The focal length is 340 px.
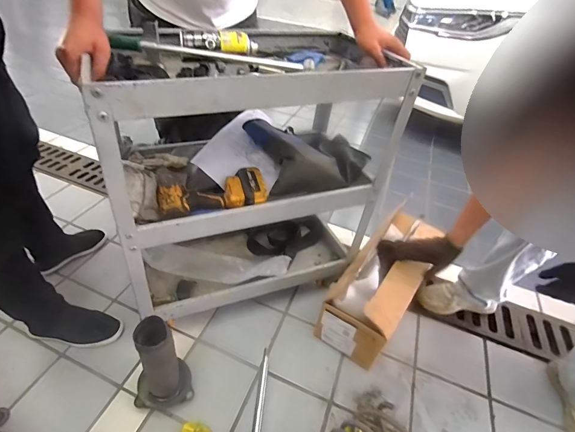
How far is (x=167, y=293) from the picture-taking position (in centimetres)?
101.4

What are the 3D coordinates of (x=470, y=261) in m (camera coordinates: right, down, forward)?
(0.638, 0.161, 1.251)

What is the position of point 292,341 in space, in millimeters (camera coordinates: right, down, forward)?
(9, 398, 1078)

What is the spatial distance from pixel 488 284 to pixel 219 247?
2.917ft

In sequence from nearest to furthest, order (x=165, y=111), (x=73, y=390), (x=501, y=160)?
(x=165, y=111) < (x=73, y=390) < (x=501, y=160)

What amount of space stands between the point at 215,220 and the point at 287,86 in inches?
12.81

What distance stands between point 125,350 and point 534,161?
1.71 meters

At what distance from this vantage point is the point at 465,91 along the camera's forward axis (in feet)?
7.47

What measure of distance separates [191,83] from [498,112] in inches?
61.44

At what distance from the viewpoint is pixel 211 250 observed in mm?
1161

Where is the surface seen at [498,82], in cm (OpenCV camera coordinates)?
(94.7, -60.4, 161.9)

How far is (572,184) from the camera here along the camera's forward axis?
136.9 cm

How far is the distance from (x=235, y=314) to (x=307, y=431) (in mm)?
397

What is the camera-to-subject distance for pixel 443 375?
1.09m

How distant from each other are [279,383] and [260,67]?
0.81 m

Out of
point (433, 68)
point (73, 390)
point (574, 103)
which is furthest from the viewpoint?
point (433, 68)

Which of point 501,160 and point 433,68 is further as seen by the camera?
point 433,68

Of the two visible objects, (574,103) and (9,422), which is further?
(574,103)

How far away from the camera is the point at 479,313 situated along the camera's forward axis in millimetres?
1277

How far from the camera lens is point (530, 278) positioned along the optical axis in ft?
4.12

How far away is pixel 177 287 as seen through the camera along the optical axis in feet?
3.37

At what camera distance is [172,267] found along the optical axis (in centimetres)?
110.8

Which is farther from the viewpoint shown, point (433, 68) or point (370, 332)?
point (433, 68)
